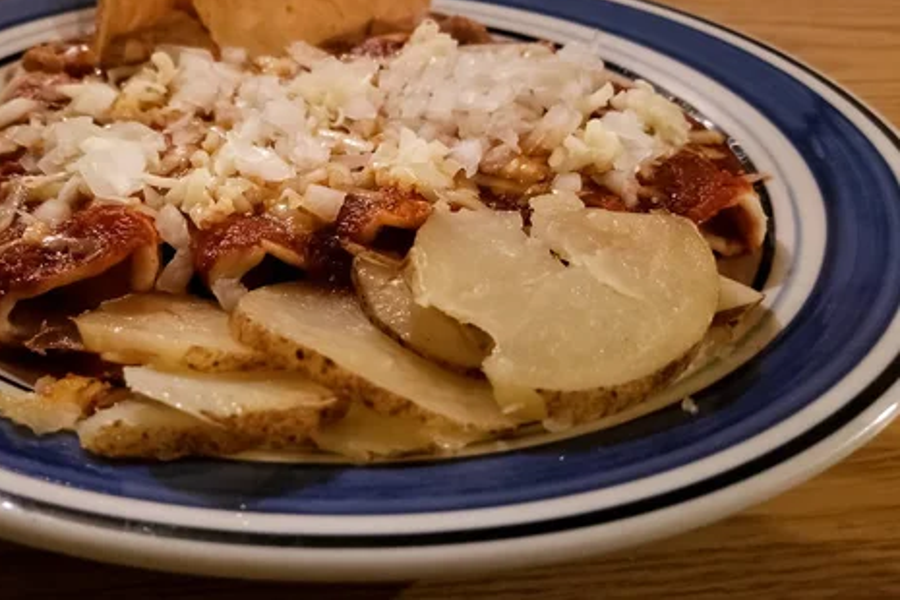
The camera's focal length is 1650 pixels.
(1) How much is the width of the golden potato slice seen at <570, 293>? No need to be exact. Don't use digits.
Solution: forty-eight millimetres
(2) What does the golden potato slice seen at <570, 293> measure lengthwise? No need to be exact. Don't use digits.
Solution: seventy millimetres
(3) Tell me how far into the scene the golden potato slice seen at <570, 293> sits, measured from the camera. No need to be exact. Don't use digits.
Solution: three hundred eighty millimetres
